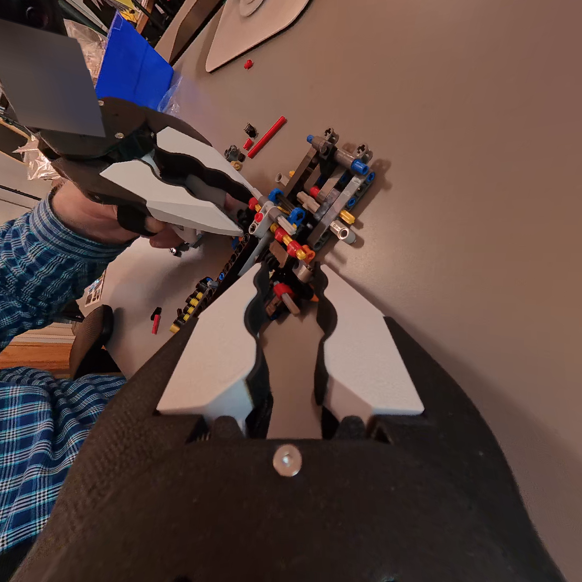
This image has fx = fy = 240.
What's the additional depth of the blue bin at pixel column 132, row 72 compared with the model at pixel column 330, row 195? 30 centimeters
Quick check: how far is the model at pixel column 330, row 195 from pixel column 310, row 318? 8 centimeters
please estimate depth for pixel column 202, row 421 6 centimeters
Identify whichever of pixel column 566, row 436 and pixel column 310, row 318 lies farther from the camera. pixel column 310, row 318
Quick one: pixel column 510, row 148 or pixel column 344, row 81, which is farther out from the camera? pixel column 344, row 81
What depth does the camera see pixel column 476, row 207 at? 11 centimeters
